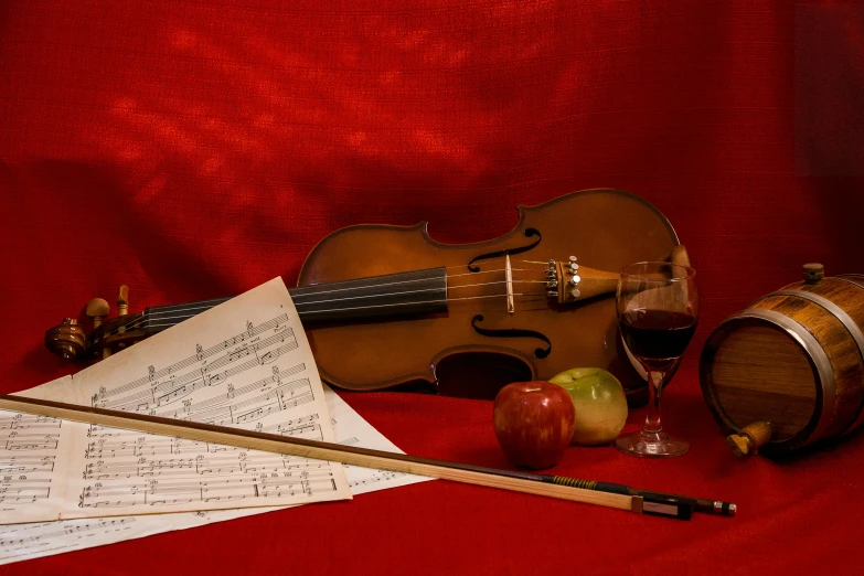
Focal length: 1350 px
the barrel lid span across: 11.2 cm
the red apple at <534, 423> span across: 6.9 cm
range the violin string at <341, 289> to the green apple at <595, 404>: 28.7 cm
the green apple at <595, 404> longest dimension: 6.6 cm
the violin string at <341, 289> real-world length: 43.7 cm
the violin string at <341, 289> z-depth: 128.7 cm
